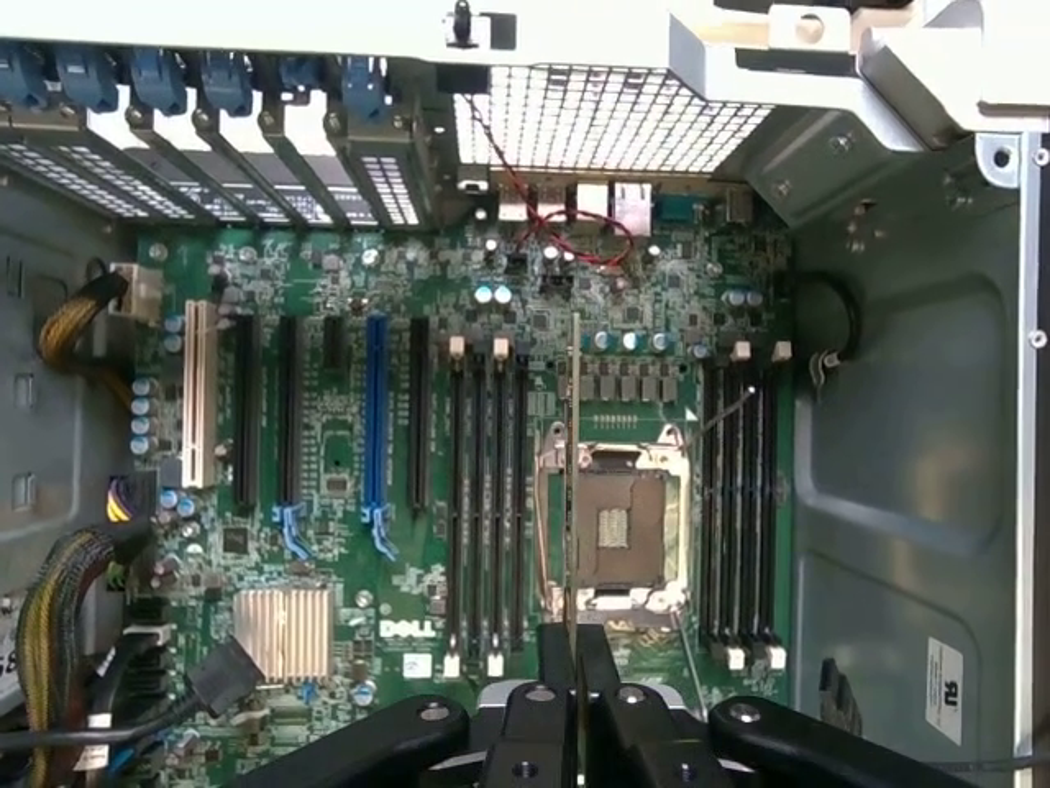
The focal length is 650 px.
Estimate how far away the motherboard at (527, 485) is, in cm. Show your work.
Real size ≈ 30.9 cm
Opposite edges: (158, 508), (789, 470)
Size in the image = √((789 − 158)² + (508 − 470)²) = 632 px
Depth = focal length × real size / size in the image = 650 × 30.9 / 632 = 31.8 cm
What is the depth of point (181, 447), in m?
0.309
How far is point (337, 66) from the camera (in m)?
0.197
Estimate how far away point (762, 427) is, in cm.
32.5
